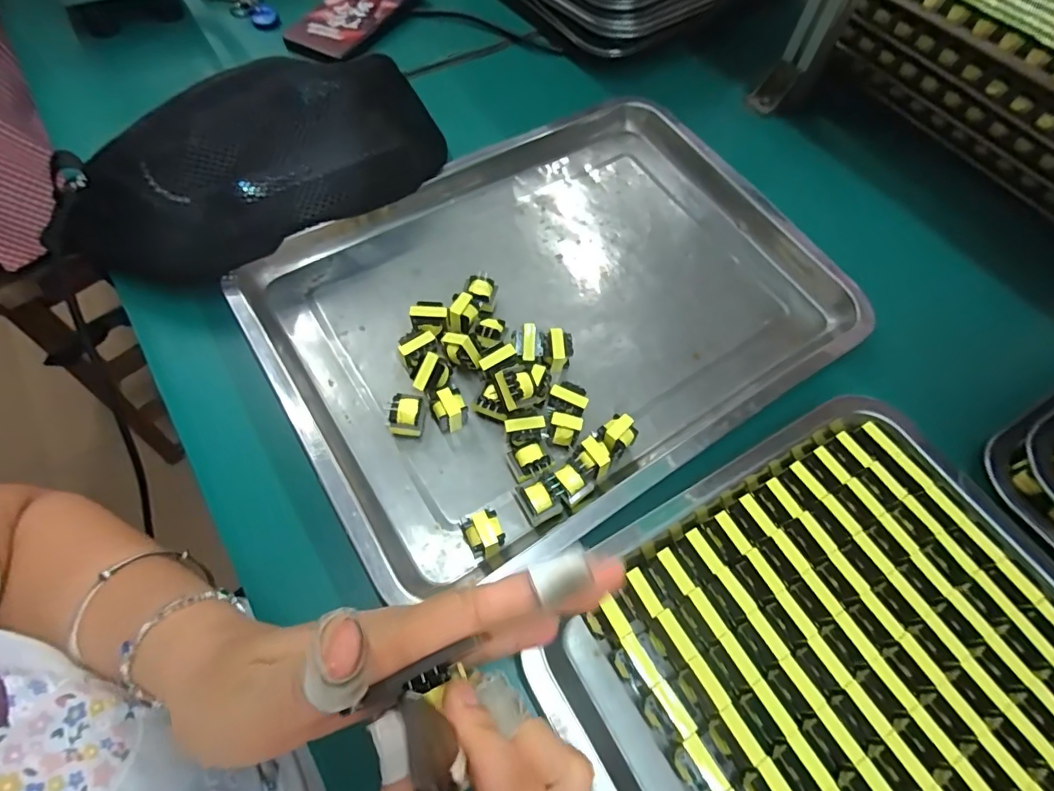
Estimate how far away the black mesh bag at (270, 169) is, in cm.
35.2
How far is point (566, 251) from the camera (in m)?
0.350
